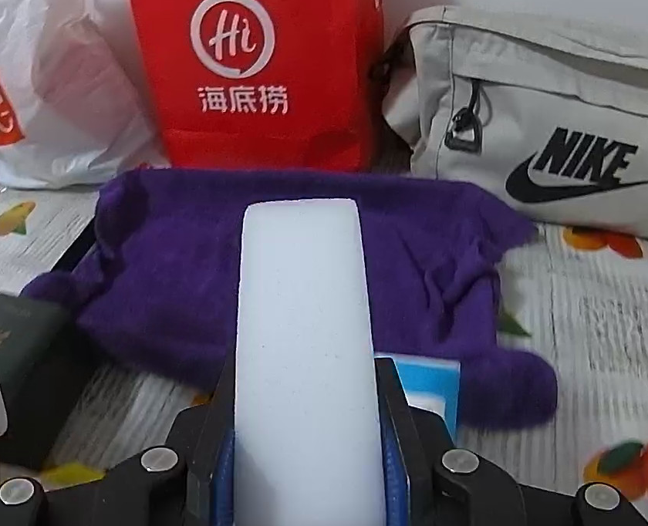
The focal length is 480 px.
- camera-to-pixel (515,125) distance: 36 cm
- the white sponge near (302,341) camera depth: 10 cm
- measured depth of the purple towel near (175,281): 37 cm
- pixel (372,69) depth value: 43 cm
